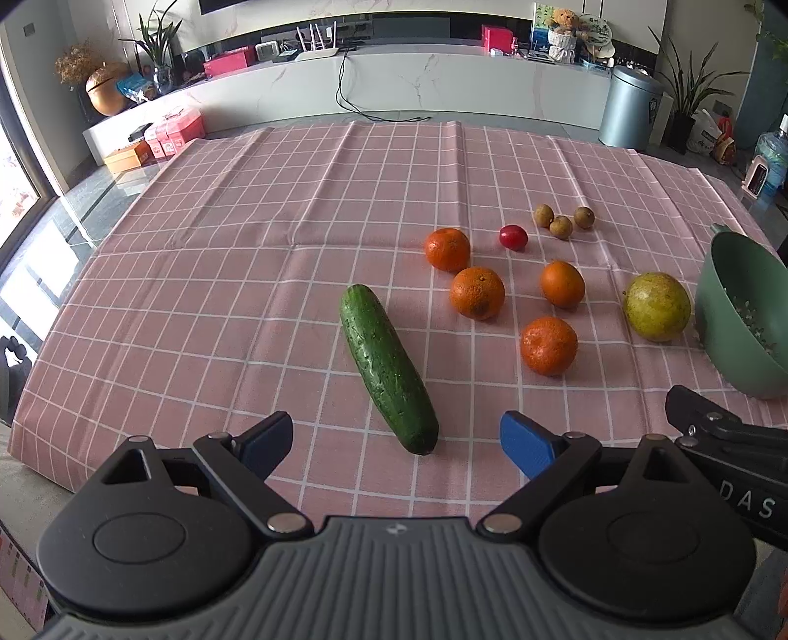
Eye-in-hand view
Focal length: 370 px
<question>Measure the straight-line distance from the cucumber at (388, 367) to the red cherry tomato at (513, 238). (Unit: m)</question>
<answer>0.203 metres</answer>
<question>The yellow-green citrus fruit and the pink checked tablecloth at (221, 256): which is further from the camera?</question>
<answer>The pink checked tablecloth</answer>
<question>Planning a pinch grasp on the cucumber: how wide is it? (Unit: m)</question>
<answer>0.038 metres</answer>
